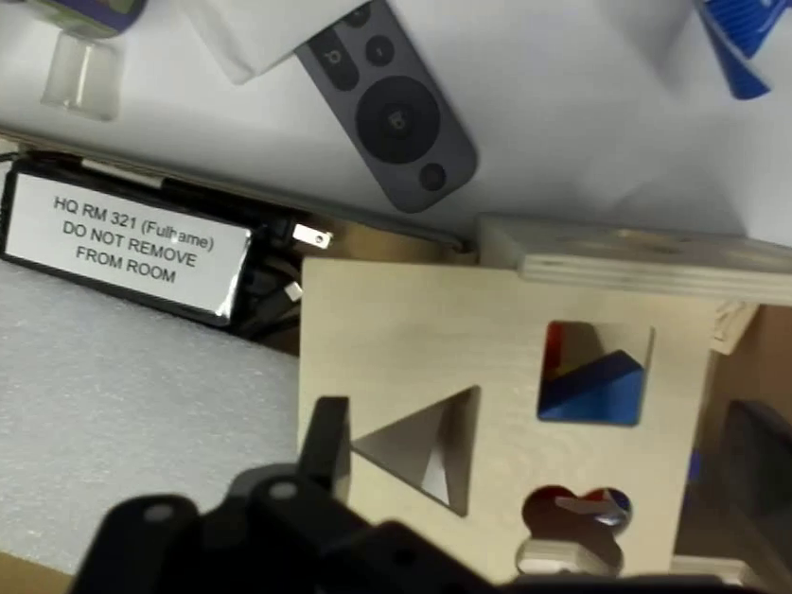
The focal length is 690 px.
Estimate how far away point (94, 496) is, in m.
0.290
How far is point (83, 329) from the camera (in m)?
0.308
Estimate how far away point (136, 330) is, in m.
0.310
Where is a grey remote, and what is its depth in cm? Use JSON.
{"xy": [360, 60], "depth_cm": 31.8}
